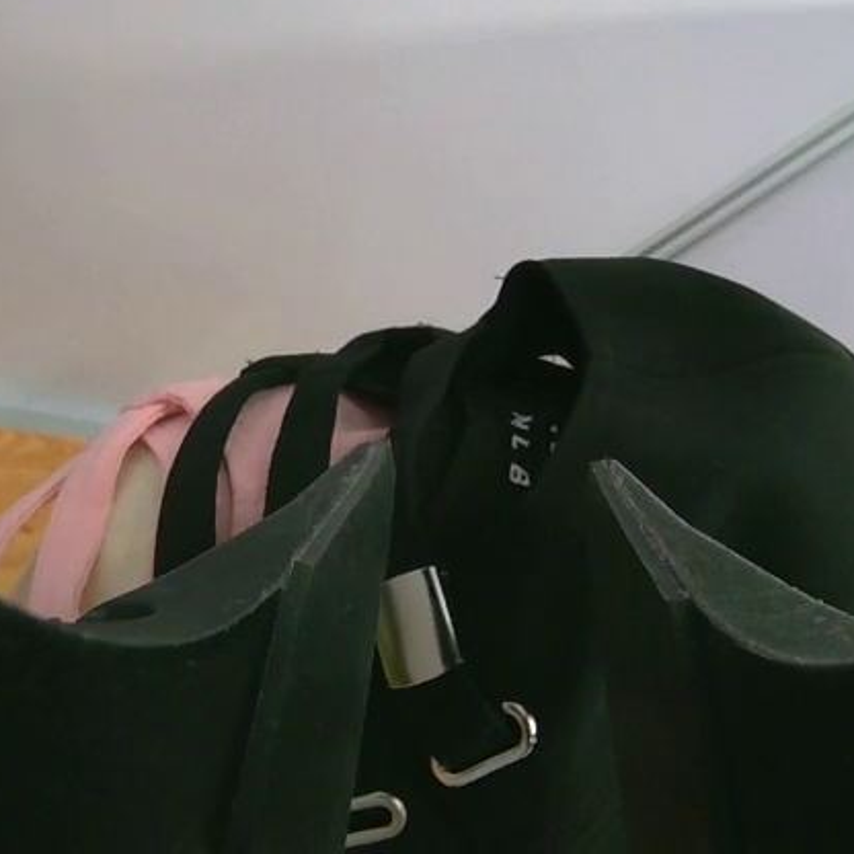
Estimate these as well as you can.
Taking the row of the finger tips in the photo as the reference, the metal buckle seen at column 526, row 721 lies below it.
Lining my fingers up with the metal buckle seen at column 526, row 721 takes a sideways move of 8 millimeters right.
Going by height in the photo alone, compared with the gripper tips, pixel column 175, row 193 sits higher.
